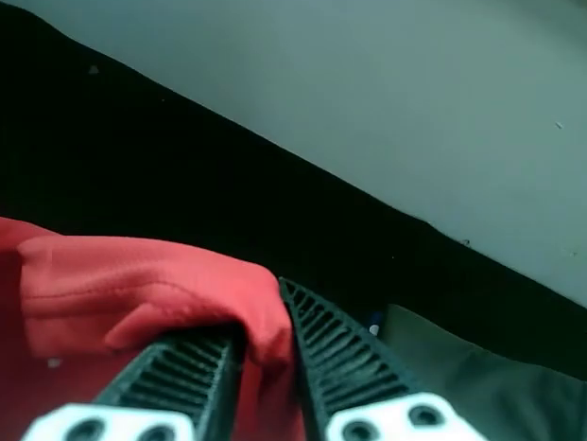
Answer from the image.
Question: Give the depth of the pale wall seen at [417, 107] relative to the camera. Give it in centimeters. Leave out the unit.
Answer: 37.2

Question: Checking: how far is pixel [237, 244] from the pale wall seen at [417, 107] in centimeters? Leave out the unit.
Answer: 19.7

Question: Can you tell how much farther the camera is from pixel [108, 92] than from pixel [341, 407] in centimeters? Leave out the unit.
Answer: 31.4

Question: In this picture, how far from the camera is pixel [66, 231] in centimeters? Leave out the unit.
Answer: 32.5

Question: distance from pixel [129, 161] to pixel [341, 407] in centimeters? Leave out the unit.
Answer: 33.6

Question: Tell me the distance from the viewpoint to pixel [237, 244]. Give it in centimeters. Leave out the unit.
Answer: 36.4

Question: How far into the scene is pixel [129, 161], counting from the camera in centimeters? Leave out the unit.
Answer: 37.1

